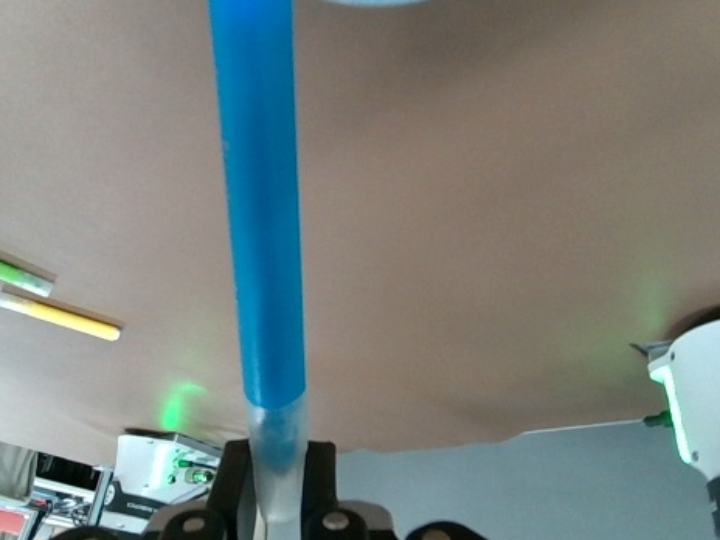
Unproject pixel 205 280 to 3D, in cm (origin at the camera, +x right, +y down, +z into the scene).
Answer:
(-13.8, 0.9, 52.8)

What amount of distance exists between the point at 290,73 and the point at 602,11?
211 millimetres

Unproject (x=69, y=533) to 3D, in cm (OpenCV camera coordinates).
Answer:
(-5.4, 4.9, 10.8)

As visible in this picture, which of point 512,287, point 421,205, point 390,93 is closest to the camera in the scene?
point 390,93

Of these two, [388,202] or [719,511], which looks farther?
[719,511]

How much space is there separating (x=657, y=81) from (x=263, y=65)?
0.253 m

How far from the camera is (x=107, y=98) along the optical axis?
33.5 centimetres

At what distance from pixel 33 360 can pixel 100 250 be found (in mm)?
429

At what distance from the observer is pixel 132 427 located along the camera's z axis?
1129 mm

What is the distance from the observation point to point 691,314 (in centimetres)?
47.7

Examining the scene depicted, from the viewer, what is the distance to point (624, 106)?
11.88 inches

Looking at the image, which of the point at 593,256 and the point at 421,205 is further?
the point at 593,256

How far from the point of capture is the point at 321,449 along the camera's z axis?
0.154 meters

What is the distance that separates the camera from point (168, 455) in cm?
110.0

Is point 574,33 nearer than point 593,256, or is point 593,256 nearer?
point 574,33

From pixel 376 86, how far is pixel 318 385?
1.647ft

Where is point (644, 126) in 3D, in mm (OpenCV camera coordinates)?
(144, -73, 312)

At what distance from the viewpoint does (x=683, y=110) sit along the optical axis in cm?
30.0

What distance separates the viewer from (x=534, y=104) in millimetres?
307

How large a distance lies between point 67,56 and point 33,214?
199mm

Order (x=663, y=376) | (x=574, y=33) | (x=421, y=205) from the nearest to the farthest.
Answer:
(x=574, y=33)
(x=421, y=205)
(x=663, y=376)

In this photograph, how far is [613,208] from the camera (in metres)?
0.374

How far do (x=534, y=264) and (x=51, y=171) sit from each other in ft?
1.148
